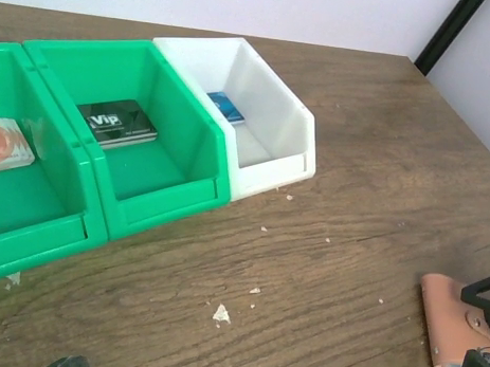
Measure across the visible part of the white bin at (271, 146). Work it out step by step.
True size ~ 18.8 cm
Opposite edges: (213, 38), (285, 184)
Size in the image = sqrt((285 - 213)**2 + (184 - 38)**2) = 163 px
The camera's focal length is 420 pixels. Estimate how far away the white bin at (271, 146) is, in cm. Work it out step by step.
Distance = focal length * true size / size in the image = 420 * 18.8 / 163 = 48.4 cm
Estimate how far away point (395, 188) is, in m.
0.57
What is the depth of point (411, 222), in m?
0.54
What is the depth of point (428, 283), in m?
0.46
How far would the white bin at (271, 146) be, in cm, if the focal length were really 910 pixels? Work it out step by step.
Distance = focal length * true size / size in the image = 910 * 18.8 / 163 = 105.0 cm
